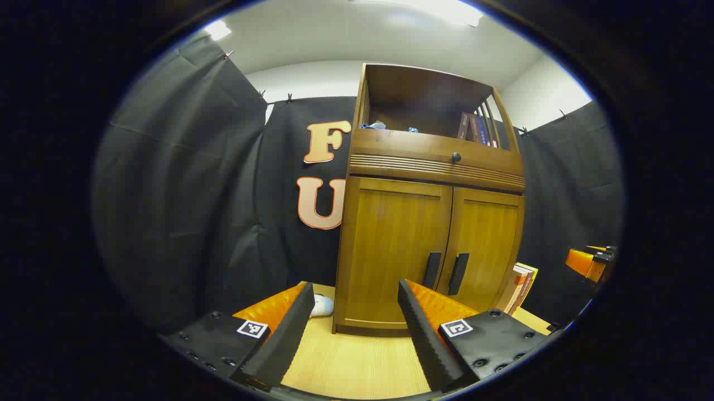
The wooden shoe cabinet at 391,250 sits 17.3 inches from the camera.
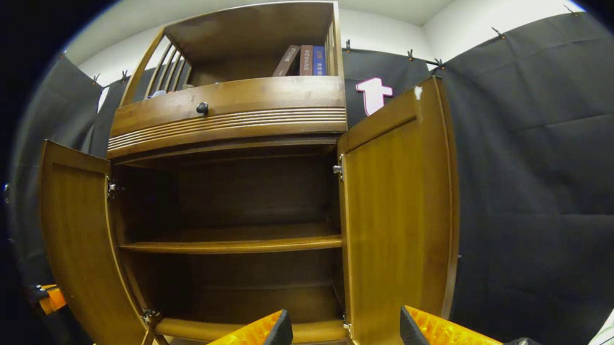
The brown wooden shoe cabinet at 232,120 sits 17.5 inches from the camera.
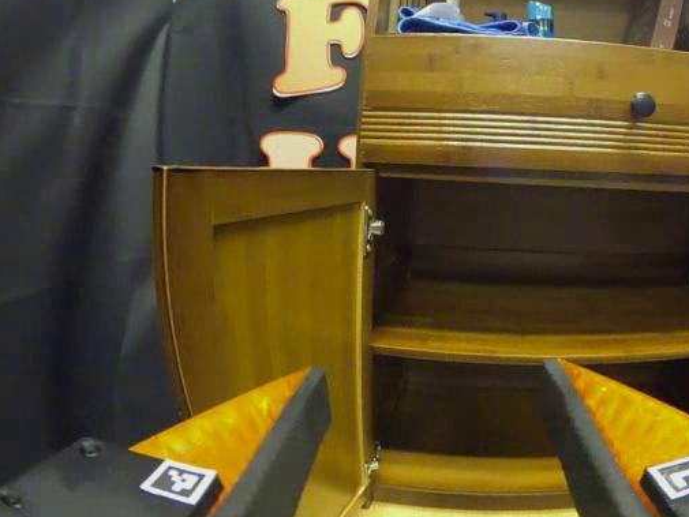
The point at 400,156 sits 16.4 inches from the camera.
